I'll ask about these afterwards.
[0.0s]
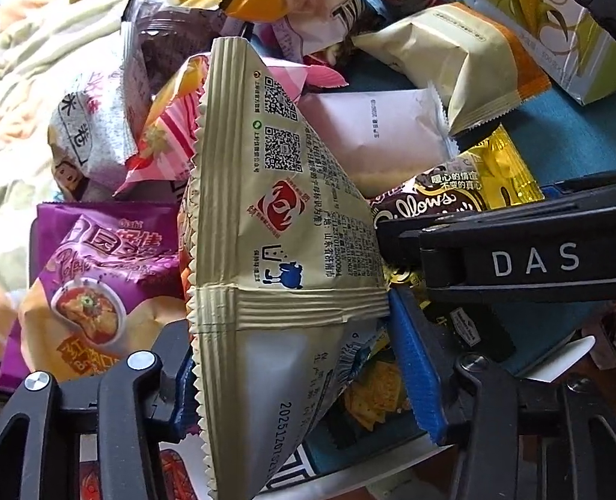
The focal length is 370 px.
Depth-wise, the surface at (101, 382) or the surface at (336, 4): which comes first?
The surface at (101, 382)
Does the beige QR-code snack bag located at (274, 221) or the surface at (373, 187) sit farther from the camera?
The surface at (373, 187)
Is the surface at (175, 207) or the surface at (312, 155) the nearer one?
The surface at (312, 155)
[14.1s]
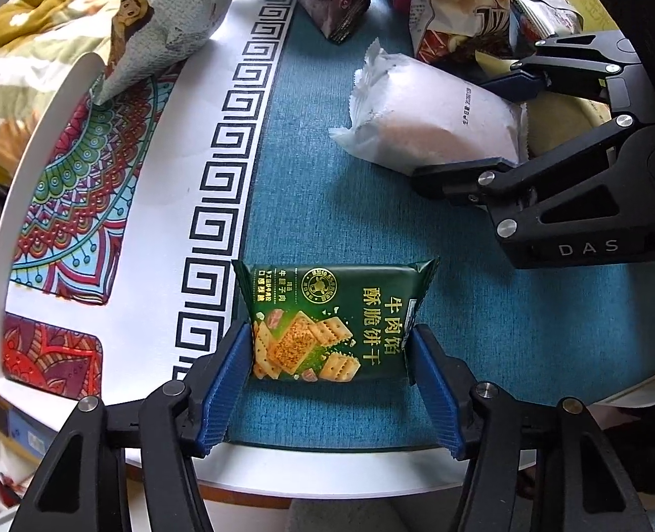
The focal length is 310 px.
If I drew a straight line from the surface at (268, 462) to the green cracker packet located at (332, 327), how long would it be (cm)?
6.6 centimetres
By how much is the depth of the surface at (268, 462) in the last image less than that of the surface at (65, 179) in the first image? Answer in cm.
7.2 centimetres
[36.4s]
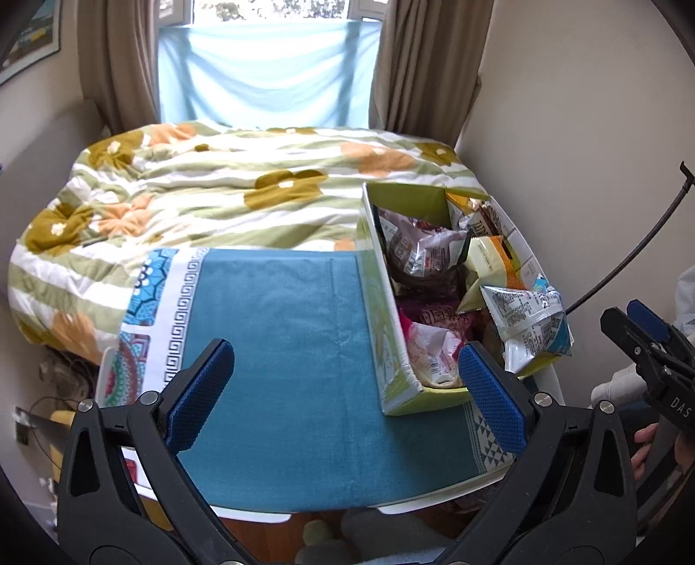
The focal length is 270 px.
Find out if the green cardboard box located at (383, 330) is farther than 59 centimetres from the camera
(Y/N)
N
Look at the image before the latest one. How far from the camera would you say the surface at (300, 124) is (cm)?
15.2 centimetres
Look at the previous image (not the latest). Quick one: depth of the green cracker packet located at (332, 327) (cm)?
11.4 centimetres
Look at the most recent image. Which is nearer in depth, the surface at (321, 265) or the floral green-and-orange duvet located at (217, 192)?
The surface at (321, 265)
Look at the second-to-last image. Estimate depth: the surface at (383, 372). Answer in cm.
11.4 centimetres
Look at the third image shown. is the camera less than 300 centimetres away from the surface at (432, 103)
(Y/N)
Y
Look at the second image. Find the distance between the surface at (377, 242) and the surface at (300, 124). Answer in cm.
7.4 centimetres
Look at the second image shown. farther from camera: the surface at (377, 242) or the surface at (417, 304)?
The surface at (377, 242)
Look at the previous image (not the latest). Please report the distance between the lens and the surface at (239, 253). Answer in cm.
13.5 centimetres
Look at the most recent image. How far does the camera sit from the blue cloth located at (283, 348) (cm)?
34.0 centimetres
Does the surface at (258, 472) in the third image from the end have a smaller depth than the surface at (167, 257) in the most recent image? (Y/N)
Y
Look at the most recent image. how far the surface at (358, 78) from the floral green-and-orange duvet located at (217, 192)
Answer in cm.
100.6 centimetres
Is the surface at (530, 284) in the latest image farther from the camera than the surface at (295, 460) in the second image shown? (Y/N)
Y
